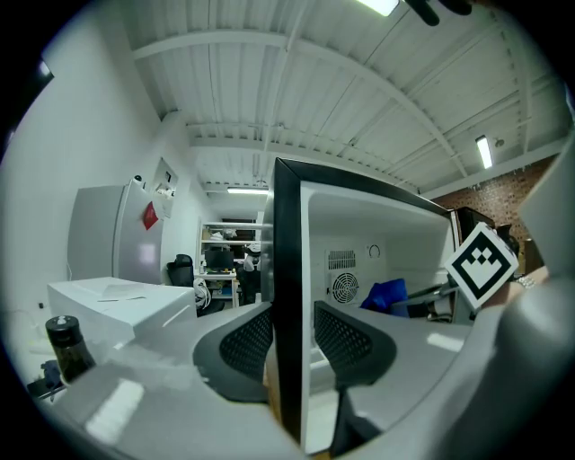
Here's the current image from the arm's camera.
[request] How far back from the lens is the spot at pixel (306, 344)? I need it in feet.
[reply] About 0.3 ft.
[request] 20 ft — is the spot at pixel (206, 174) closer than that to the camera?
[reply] Yep.
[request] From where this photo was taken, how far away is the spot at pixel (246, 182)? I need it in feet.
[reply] About 10.4 ft.
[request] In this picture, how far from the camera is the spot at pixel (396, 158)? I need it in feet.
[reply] About 6.8 ft.
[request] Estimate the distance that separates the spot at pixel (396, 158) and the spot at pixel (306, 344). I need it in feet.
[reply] About 10.7 ft.
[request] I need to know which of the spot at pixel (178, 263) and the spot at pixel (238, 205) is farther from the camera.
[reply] The spot at pixel (238, 205).
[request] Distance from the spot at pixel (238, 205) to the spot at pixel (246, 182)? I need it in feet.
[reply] About 2.2 ft.
